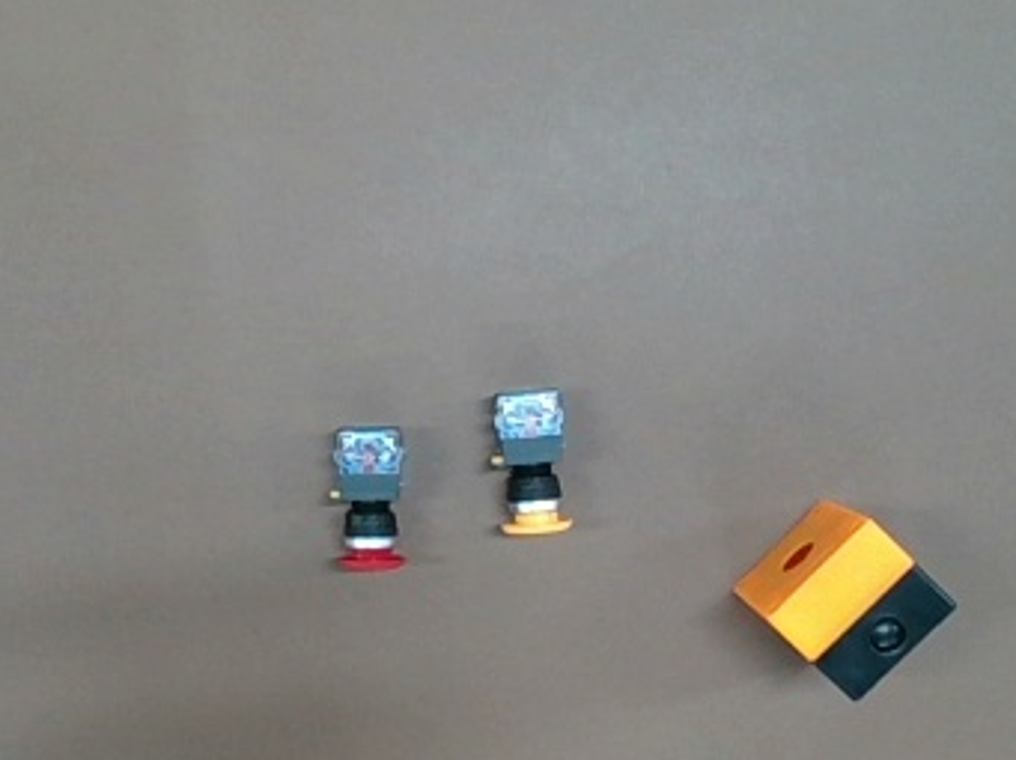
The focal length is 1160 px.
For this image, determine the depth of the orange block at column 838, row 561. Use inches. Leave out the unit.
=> 22.6
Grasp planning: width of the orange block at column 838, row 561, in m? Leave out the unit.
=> 0.071
